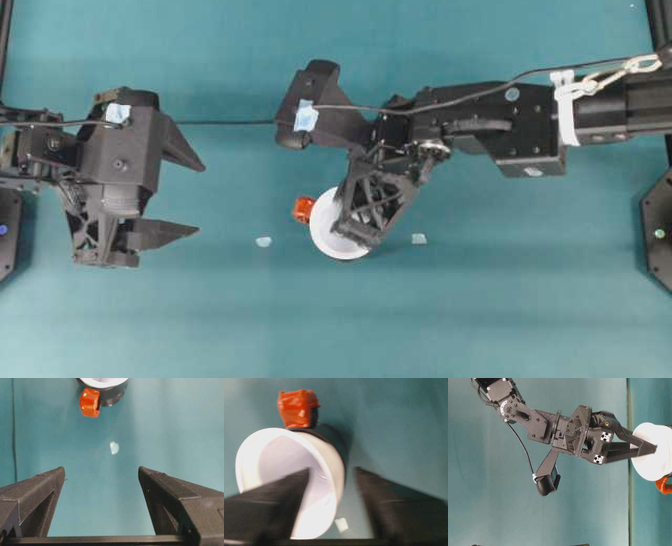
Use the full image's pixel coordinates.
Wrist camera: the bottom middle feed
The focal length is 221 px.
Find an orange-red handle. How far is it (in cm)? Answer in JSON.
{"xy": [298, 407], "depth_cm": 14.9}
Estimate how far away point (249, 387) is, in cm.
21.6
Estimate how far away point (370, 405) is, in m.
0.211
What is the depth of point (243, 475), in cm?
16.0
